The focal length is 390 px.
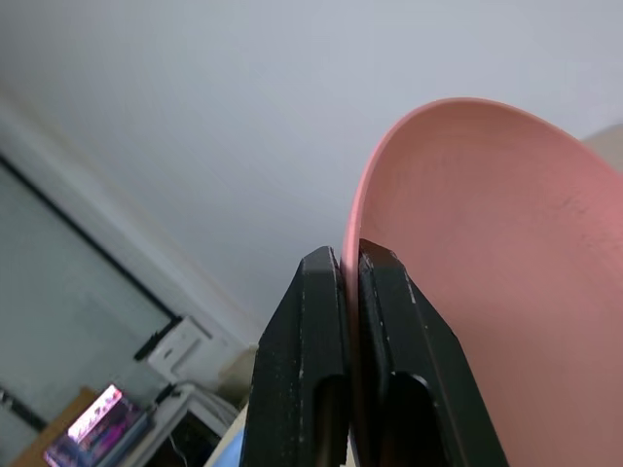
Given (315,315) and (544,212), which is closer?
(315,315)

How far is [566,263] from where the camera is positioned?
16.7 centimetres

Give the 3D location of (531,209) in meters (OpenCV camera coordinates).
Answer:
(0.099, -0.011, 0.168)

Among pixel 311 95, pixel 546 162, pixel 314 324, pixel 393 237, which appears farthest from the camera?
pixel 311 95

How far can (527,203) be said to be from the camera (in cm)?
16.8

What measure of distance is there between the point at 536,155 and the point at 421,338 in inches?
5.58

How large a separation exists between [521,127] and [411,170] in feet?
0.21

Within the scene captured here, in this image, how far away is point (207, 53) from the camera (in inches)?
34.58

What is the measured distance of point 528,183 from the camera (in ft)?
0.55

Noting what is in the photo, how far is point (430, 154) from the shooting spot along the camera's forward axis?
14.1 centimetres

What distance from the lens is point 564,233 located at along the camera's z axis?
172 millimetres

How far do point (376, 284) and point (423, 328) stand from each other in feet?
0.04

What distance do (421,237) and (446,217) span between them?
0.02m

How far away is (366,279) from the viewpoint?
0.246ft

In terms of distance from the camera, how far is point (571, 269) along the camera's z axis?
6.57 inches

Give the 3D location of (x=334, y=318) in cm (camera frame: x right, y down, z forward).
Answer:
(0.5, 1.5, 6.6)

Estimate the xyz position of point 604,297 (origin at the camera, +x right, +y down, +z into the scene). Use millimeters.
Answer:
(129, 28, 165)

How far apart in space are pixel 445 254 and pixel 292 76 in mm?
765

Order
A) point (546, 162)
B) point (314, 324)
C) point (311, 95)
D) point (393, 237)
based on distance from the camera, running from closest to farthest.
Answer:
point (314, 324) → point (393, 237) → point (546, 162) → point (311, 95)

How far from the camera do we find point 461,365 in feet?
0.20

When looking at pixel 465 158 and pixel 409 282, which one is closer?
pixel 409 282

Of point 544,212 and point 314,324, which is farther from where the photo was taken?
point 544,212

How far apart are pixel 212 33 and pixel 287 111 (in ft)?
0.77
